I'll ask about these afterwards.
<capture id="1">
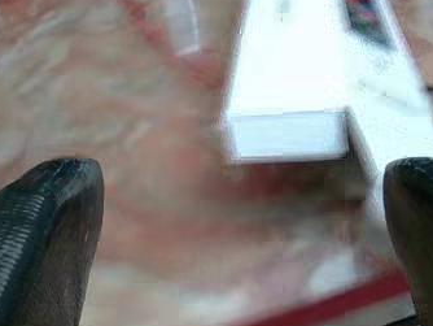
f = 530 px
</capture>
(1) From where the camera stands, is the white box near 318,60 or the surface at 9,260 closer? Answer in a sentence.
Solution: Comparing how far the white box near 318,60 and the surface at 9,260 are from the camera, the nearer is the surface at 9,260.
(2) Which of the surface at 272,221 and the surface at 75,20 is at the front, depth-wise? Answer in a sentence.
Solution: Out of the surface at 272,221 and the surface at 75,20, closest to the camera is the surface at 272,221.
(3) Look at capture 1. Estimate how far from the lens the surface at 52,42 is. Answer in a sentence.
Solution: The estimated depth of the surface at 52,42 from the camera is 46.8 cm.
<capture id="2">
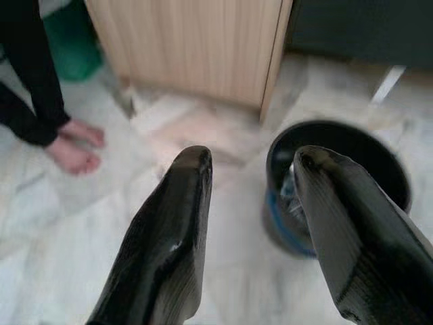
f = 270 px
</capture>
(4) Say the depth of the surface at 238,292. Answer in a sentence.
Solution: From the look of it, the surface at 238,292 is 72.8 cm from the camera.
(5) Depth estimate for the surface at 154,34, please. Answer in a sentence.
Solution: From the lens, the surface at 154,34 is about 80.2 cm away.
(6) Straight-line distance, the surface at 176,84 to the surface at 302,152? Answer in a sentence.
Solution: A straight line from the surface at 176,84 to the surface at 302,152 would be 91.5 cm long.
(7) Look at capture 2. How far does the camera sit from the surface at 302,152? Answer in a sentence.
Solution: The surface at 302,152 sits 9.3 cm from the camera.
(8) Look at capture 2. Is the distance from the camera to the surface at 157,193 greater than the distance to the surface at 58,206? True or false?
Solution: False
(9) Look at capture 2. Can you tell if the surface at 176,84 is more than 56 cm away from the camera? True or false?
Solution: True
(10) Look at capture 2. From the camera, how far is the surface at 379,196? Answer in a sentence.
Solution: The range from the camera to the surface at 379,196 is 6.4 cm.
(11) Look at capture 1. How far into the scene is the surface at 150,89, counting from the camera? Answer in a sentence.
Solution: Measured from the camera, the surface at 150,89 is 36.7 cm away.
